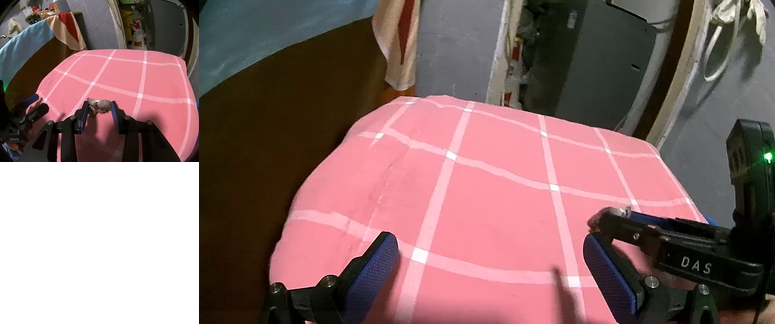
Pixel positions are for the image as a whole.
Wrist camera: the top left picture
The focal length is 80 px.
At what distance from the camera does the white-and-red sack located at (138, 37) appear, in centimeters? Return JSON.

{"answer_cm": 105.2}

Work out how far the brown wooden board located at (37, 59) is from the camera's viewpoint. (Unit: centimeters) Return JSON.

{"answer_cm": 22.7}

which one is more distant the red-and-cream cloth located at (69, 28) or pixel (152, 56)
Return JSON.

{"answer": "red-and-cream cloth located at (69, 28)"}

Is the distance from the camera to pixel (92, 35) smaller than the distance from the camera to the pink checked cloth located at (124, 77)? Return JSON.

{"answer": false}

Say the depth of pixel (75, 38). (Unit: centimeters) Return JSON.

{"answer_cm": 39.0}

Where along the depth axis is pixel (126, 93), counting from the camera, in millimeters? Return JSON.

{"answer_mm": 134}

